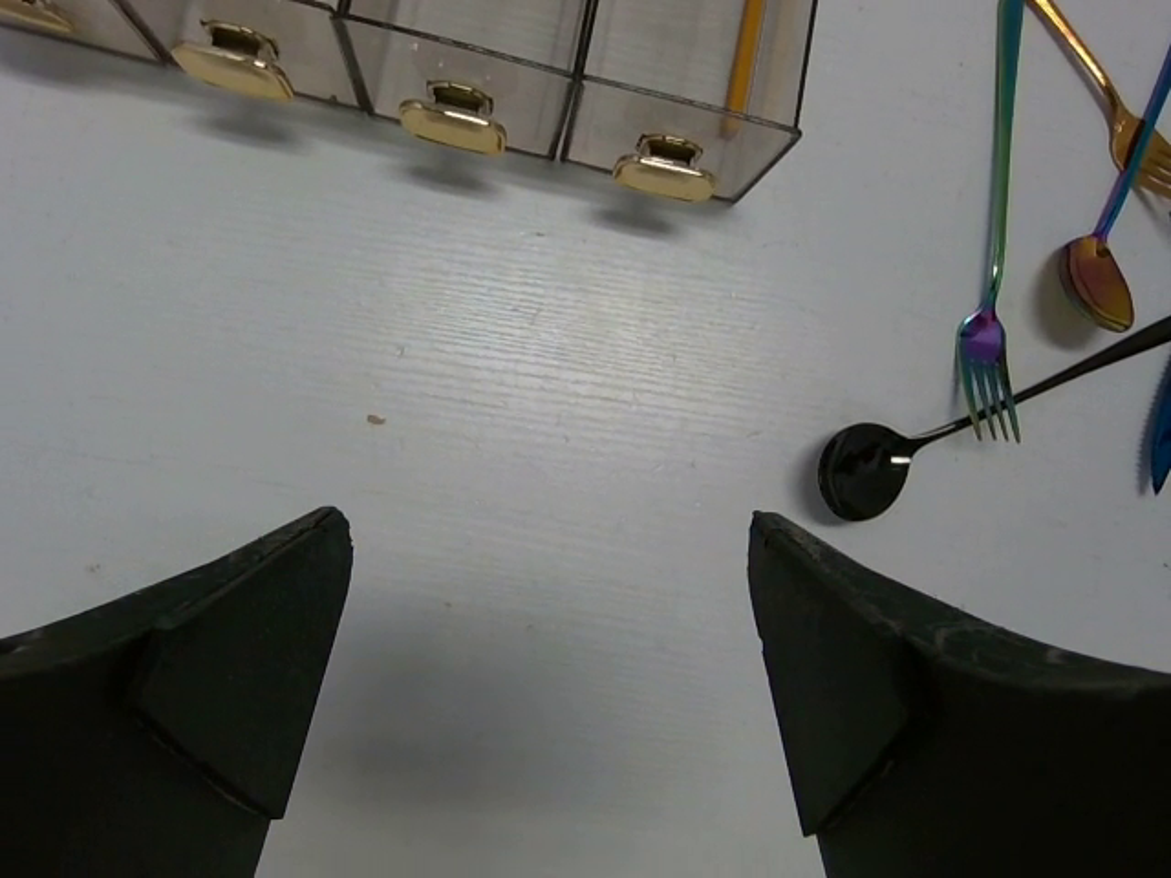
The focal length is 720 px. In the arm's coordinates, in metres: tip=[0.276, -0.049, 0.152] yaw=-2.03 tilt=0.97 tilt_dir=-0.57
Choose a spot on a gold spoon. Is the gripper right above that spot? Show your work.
Gold spoon: at (1098, 284)
Going straight down, the gripper lands at: (505, 513)
Error right in the picture ~ 0.258 m
Error up in the picture ~ 0.101 m
Picture right, in the arm's axes = (cos(yaw), sin(yaw)) = (cos(-2.03), sin(-2.03)) = (-0.443, -0.896)
Picture up, in the arm's axes = (-sin(yaw), cos(yaw)) = (0.896, -0.443)
Move = error right * picture right + error up * picture up = 0.258 * (-0.443, -0.896) + 0.101 * (0.896, -0.443) = (-0.024, -0.276) m
Goal = tip + move = (0.276, -0.049) + (-0.024, -0.276) = (0.252, -0.325) m
Distance to move = sqrt((-0.024)**2 + (-0.276)**2) = 0.277 m
Lined up (within 0.02 m)? 0.277 >= 0.02, so no
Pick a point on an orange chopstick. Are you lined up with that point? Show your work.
Orange chopstick: at (745, 53)
Going straight down, the gripper lands at: (505, 513)
Error right in the picture ~ 0.101 m
Error up in the picture ~ 0.198 m
Picture right, in the arm's axes = (cos(yaw), sin(yaw)) = (cos(-2.03), sin(-2.03)) = (-0.443, -0.896)
Picture up, in the arm's axes = (-sin(yaw), cos(yaw)) = (0.896, -0.443)
Move = error right * picture right + error up * picture up = 0.101 * (-0.443, -0.896) + 0.198 * (0.896, -0.443) = (0.133, -0.178) m
Goal = tip + move = (0.276, -0.049) + (0.133, -0.178) = (0.409, -0.227) m
Distance to move = sqrt(0.133**2 + (-0.178)**2) = 0.222 m
Lined up (within 0.02 m)? 0.222 >= 0.02, so no
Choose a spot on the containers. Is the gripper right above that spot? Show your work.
Containers: at (493, 74)
Going straight down, the gripper lands at: (505, 513)
Error right in the picture ~ -0.010 m
Error up in the picture ~ 0.150 m
Picture right, in the arm's axes = (cos(yaw), sin(yaw)) = (cos(-2.03), sin(-2.03)) = (-0.443, -0.896)
Picture up, in the arm's axes = (-sin(yaw), cos(yaw)) = (0.896, -0.443)
Move = error right * picture right + error up * picture up = -0.010 * (-0.443, -0.896) + 0.150 * (0.896, -0.443) = (0.139, -0.057) m
Goal = tip + move = (0.276, -0.049) + (0.139, -0.057) = (0.415, -0.106) m
Distance to move = sqrt(0.139**2 + (-0.057)**2) = 0.150 m
Lined up (within 0.02 m)? 0.150 >= 0.02, so no
